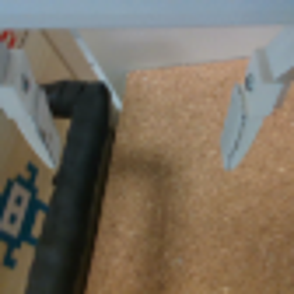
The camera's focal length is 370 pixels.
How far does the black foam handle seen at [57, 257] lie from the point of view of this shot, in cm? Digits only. 23.1
